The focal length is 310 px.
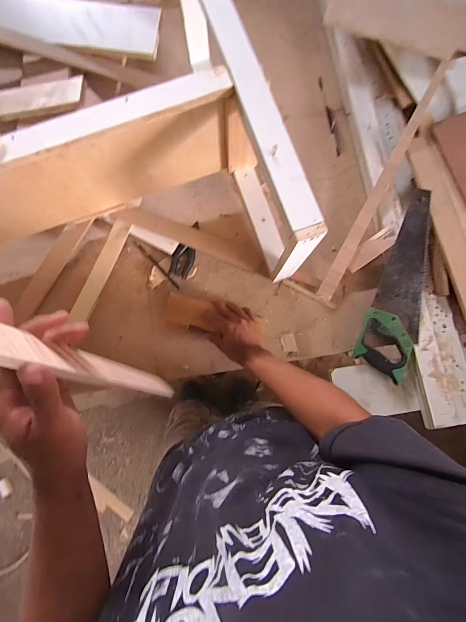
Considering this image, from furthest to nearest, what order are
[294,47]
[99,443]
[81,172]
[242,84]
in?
[99,443] > [294,47] > [81,172] > [242,84]

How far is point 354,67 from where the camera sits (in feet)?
2.610

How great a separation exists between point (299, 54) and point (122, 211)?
2.143ft

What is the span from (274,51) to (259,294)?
2.234ft

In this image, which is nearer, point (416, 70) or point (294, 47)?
point (416, 70)

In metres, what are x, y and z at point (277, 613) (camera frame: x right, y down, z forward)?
(0.028, 0.191, 0.198)

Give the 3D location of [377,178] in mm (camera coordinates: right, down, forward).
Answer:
(351, -324, 744)

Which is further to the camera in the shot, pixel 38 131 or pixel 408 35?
pixel 408 35

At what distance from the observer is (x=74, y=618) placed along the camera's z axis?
11.52 inches

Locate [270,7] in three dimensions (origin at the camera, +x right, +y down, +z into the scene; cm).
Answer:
(10.7, -85.4, 86.2)

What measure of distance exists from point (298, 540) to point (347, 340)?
523 mm

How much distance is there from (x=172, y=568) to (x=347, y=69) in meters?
1.072

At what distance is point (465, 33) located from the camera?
2.409 feet

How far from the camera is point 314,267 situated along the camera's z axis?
752 millimetres

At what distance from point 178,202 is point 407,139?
55.8cm

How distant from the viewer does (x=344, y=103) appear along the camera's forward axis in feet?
2.654

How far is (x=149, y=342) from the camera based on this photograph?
72.7cm

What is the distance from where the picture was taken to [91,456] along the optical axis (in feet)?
4.374

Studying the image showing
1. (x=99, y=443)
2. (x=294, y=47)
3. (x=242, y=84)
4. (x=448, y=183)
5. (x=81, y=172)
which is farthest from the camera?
(x=99, y=443)

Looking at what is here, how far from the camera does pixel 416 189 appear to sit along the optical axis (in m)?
0.716

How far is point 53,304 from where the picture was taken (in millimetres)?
736

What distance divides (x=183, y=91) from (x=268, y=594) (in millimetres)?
615

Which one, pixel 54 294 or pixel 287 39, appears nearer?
pixel 54 294
